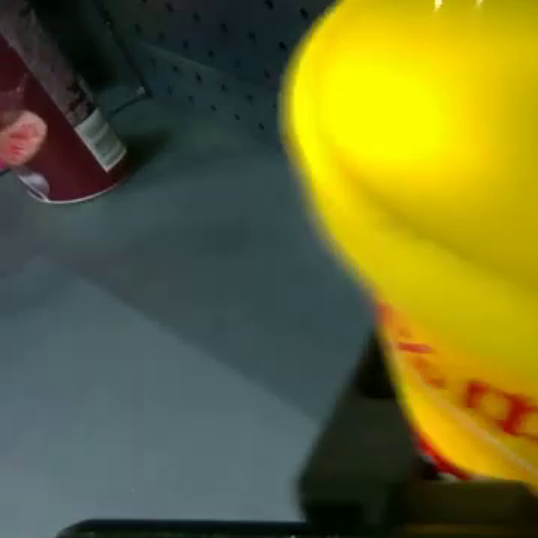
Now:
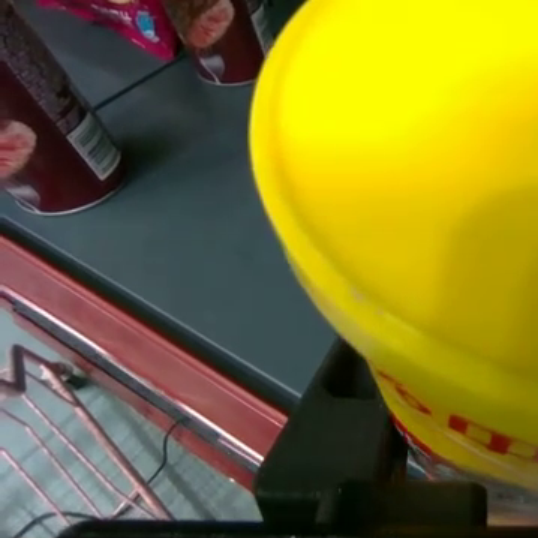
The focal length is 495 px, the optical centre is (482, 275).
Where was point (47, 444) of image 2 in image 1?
out of view
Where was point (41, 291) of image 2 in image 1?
out of view
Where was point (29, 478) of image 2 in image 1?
out of view
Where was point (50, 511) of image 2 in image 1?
out of view
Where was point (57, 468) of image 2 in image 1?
out of view
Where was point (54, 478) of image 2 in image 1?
out of view
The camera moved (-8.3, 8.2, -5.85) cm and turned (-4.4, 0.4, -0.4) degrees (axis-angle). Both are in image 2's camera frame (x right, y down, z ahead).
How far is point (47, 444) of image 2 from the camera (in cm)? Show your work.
Match in image 1: out of view, so can't triangulate
Depth ≈ 108.6 cm
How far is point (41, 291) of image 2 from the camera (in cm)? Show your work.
Match in image 1: out of view, so can't triangulate
Depth ≈ 27.9 cm
